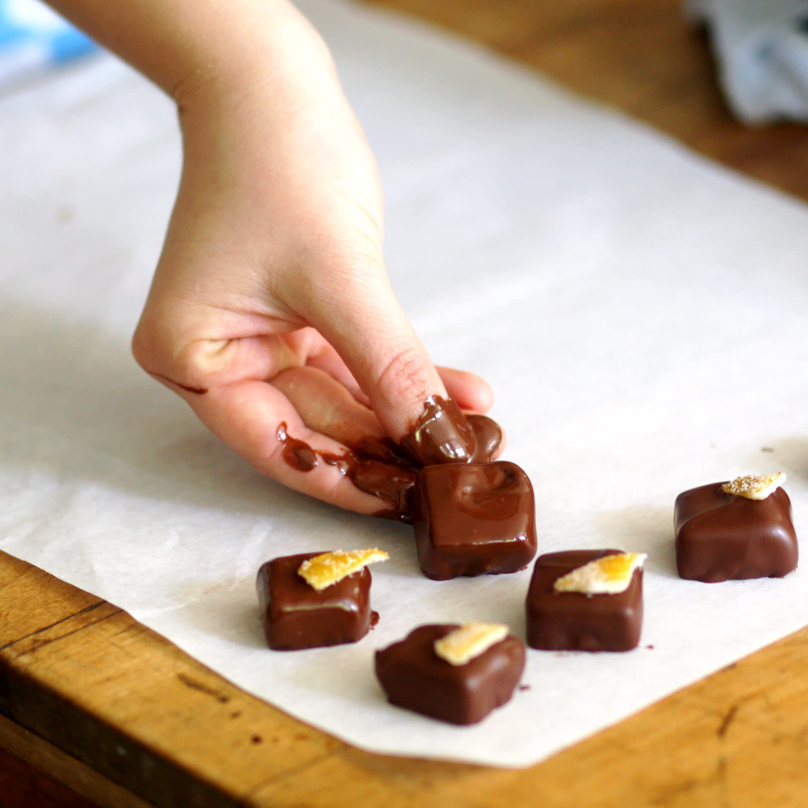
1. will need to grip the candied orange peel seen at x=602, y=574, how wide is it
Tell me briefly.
That'd be about 0.3 inches.
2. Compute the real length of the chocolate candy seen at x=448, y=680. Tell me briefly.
My estimate is 1.2 inches.
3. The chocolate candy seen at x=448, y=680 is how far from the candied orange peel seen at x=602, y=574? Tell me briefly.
Roughly 1.7 inches in a straight line.
